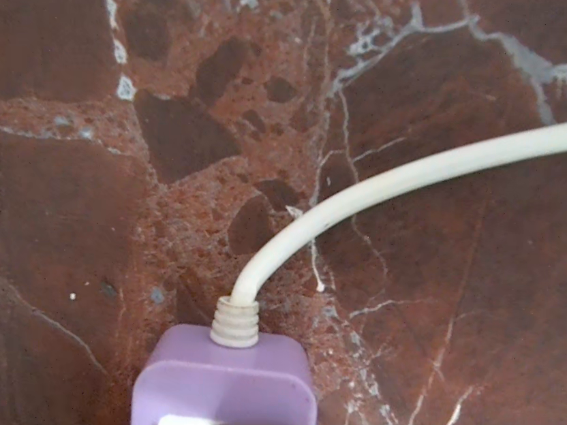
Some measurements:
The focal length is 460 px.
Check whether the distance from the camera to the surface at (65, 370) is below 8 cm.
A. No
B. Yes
A
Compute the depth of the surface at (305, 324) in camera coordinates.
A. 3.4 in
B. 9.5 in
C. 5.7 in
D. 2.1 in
C
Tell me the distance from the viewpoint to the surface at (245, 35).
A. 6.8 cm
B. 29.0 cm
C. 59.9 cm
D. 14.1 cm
D
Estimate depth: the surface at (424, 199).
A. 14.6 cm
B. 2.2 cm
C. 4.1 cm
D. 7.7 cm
A
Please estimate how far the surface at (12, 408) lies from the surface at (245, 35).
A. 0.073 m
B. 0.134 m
B
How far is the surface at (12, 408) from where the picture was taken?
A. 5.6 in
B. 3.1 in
A
